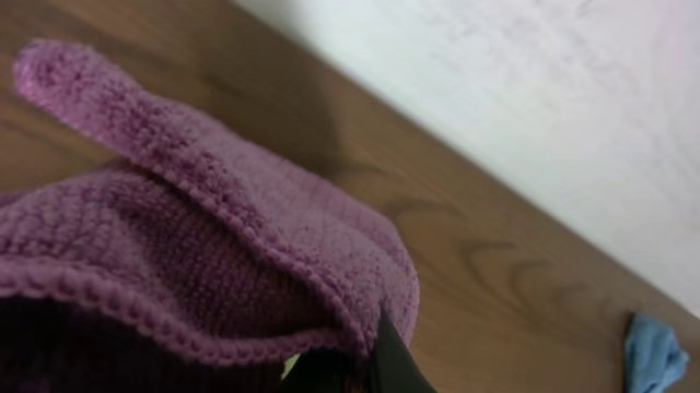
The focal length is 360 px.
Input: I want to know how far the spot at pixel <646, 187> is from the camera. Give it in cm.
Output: 43.8 centimetres.
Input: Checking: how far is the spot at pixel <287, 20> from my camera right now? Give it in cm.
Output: 29.8 centimetres.
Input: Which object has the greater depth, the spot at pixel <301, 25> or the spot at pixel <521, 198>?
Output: The spot at pixel <521, 198>.
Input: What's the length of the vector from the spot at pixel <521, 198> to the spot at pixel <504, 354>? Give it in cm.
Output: 19.6 centimetres.
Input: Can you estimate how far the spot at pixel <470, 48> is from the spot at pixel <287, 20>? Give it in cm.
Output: 16.0 centimetres.
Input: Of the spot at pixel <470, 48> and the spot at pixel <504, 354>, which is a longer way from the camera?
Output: The spot at pixel <504, 354>.
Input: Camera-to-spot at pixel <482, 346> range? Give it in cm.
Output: 39.0 centimetres.
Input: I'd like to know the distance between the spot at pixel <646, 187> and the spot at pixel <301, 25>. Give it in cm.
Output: 45.3 centimetres.
